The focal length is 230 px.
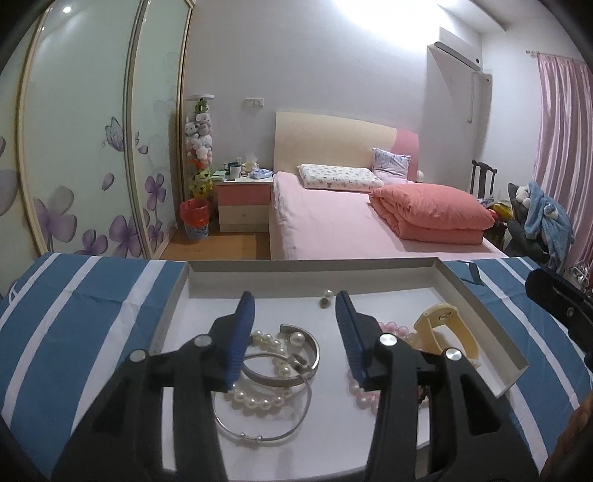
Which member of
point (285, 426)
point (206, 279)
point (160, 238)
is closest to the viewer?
point (285, 426)

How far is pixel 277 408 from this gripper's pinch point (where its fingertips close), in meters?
0.088

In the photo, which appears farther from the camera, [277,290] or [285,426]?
[277,290]

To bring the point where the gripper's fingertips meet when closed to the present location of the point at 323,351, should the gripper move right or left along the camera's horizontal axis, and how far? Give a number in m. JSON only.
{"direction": "right", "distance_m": 0.024}

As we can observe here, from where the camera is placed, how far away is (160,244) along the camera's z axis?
1.557 m

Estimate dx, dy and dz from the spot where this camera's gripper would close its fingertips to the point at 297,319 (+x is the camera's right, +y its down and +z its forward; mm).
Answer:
(1, 42, 86)

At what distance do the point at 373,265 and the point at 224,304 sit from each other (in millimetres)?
180

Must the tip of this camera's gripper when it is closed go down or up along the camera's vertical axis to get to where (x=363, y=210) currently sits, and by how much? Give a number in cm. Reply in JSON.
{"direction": "up", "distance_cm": 23.4}

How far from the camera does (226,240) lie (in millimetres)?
1807

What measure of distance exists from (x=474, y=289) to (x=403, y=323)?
0.568 feet

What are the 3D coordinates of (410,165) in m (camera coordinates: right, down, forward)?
(1.193, -0.790, 2.063)

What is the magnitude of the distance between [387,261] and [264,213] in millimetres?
1657

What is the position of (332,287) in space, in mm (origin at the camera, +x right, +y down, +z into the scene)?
(42, 53, 257)

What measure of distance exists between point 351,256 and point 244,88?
174.0 cm

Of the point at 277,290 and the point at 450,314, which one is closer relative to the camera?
the point at 450,314

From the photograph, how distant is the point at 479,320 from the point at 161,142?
1.961 m

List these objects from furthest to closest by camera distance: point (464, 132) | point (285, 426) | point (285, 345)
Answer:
1. point (464, 132)
2. point (285, 345)
3. point (285, 426)

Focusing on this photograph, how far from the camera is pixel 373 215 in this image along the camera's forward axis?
133.8cm

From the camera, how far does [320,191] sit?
1.622m

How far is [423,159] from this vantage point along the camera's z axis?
2.152 metres

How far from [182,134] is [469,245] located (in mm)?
2368

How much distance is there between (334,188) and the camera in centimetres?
167.6

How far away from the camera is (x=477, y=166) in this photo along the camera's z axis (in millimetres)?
1850

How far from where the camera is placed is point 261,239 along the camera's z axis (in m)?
1.860

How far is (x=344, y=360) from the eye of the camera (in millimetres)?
176

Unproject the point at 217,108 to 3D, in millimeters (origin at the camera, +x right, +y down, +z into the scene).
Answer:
(-705, -1194, 1699)

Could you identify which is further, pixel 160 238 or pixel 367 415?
pixel 160 238
